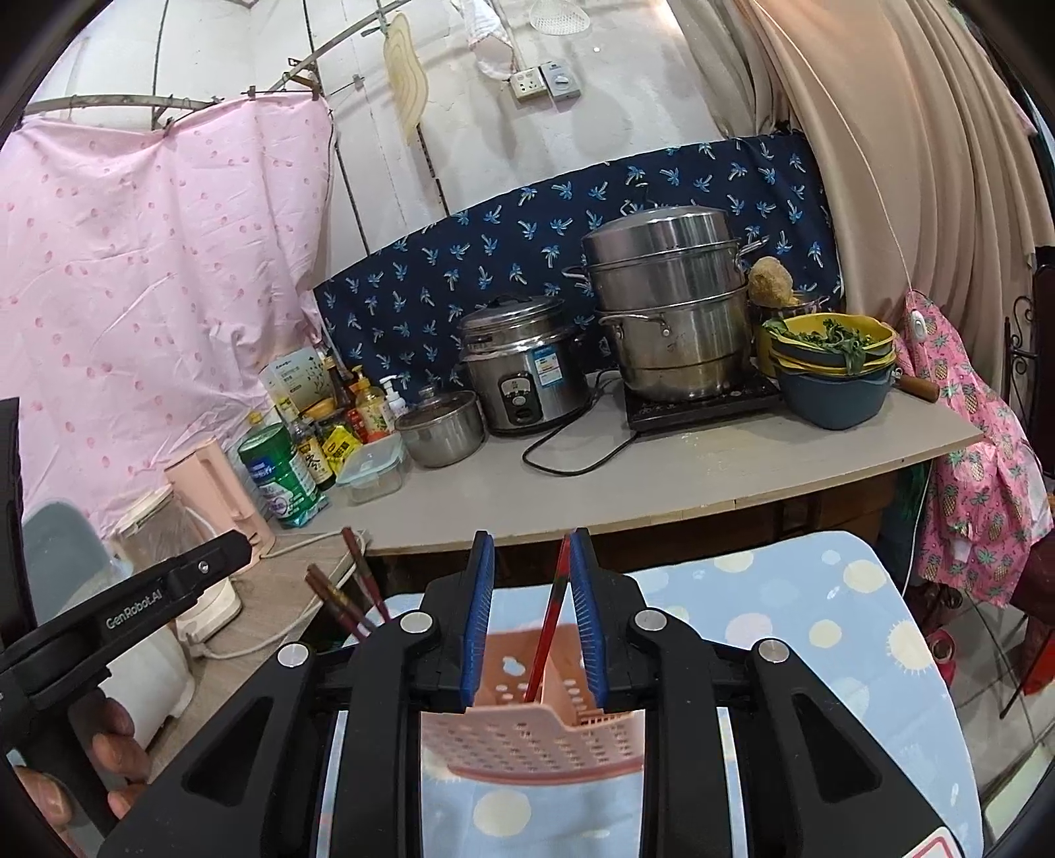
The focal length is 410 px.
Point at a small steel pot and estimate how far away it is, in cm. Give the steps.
Position in the image: (441, 430)
Edge pixels: (405, 444), (477, 404)
Size in the image = sqrt((477 - 405)^2 + (444 - 404)^2) = 82 px
Physical size: about 17.4 cm
Depth = focal length * physical size / size in the image = 410 * 17.4 / 82 = 87.0 cm
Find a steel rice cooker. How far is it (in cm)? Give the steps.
Position in the image: (518, 344)
Edge pixels: (471, 383), (575, 342)
Size in the image = sqrt((575 - 471)^2 + (383 - 342)^2) = 112 px
Physical size: about 23.1 cm
Depth = focal length * physical size / size in the image = 410 * 23.1 / 112 = 84.6 cm
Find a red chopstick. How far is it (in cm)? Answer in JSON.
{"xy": [554, 591], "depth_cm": 24.3}
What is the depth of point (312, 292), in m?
1.078
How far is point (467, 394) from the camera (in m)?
0.863
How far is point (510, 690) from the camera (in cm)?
29.0
